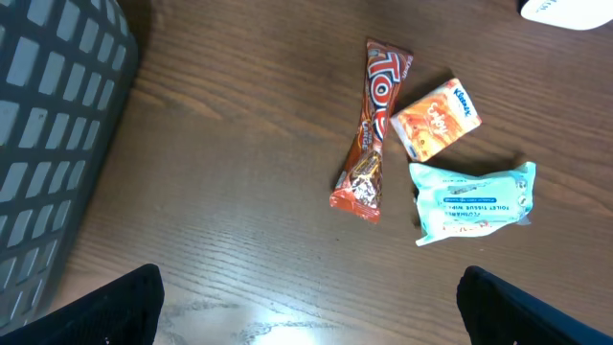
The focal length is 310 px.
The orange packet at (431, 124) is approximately 52 mm in width.
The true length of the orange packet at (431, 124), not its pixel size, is 75 mm.
